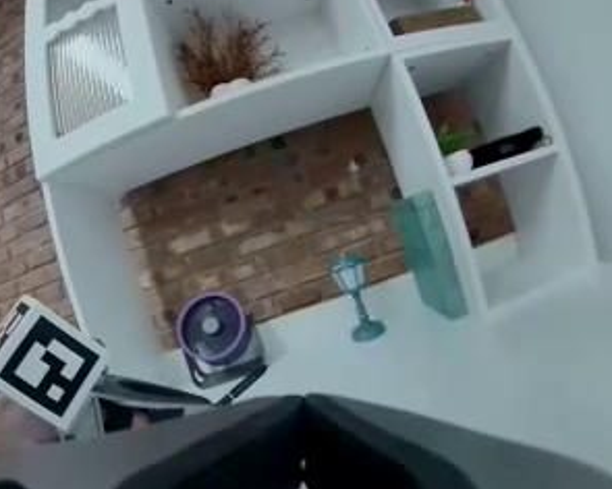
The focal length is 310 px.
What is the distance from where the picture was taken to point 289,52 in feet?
2.33

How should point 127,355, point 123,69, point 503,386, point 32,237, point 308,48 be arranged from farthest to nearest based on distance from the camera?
point 32,237 > point 308,48 > point 127,355 > point 123,69 > point 503,386

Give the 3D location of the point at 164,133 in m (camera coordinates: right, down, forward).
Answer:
(-0.260, -0.204, 0.528)

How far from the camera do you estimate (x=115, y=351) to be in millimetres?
550

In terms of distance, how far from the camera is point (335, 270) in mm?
629

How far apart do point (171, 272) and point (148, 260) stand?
7.4 centimetres

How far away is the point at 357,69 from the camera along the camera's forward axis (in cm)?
52.3

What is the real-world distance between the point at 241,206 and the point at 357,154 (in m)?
0.34

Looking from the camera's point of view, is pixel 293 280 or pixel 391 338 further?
pixel 293 280

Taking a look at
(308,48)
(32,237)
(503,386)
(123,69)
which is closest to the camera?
(503,386)

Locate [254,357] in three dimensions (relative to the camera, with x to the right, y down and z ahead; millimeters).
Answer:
(-110, 241, 641)

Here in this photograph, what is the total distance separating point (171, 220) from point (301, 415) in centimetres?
79.6

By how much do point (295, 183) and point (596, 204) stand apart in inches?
28.50

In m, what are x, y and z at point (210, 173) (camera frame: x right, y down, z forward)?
(-0.254, -0.190, 0.797)

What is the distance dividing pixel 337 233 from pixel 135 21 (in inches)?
25.80

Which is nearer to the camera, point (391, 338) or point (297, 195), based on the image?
point (391, 338)

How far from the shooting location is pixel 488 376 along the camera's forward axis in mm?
347

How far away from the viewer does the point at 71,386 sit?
0.560 feet

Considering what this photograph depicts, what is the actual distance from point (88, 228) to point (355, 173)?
2.146ft

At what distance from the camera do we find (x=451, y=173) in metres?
0.55

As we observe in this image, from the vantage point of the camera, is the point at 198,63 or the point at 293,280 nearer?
the point at 198,63

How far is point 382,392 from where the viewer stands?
1.346 feet

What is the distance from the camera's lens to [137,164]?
0.61m
